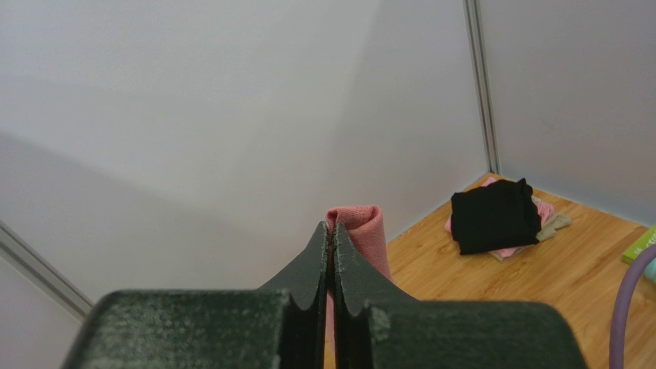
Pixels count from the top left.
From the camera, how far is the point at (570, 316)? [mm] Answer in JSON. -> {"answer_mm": 687}
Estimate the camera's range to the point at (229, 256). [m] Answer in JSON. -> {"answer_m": 0.833}
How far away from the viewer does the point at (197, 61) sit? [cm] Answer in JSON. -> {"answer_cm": 65.4}
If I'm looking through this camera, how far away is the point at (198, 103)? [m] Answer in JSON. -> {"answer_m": 0.682}
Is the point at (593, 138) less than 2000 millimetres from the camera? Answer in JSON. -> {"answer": true}
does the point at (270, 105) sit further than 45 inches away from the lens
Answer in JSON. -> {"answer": false}
